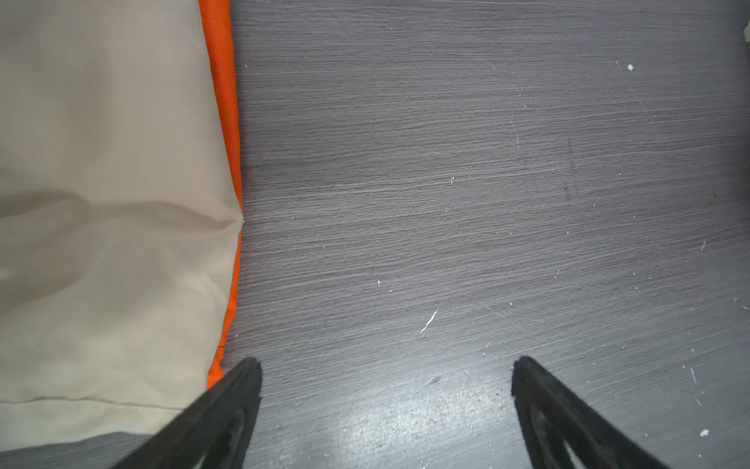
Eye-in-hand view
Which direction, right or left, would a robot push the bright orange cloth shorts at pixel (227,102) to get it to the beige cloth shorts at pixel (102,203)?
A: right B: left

B: left

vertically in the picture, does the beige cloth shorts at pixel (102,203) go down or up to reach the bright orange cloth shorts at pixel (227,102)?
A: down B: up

B: up

